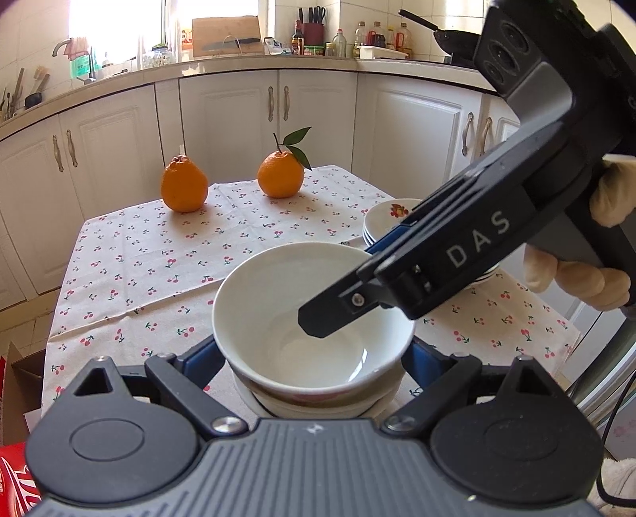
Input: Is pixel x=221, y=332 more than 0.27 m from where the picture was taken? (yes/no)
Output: no
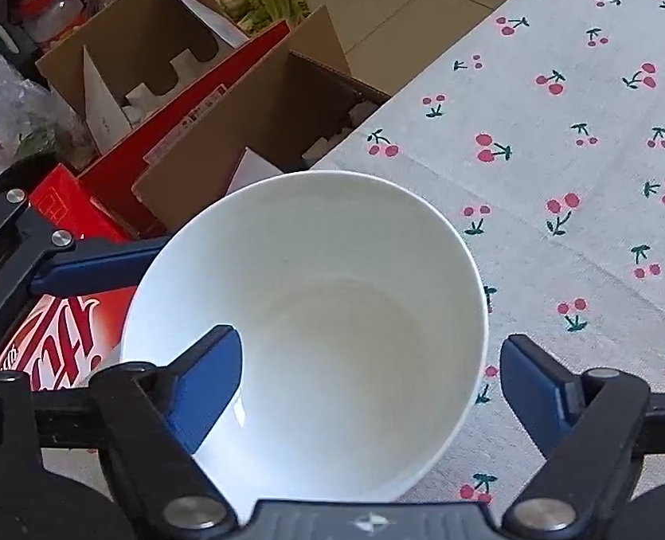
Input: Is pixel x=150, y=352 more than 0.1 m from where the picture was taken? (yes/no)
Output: yes
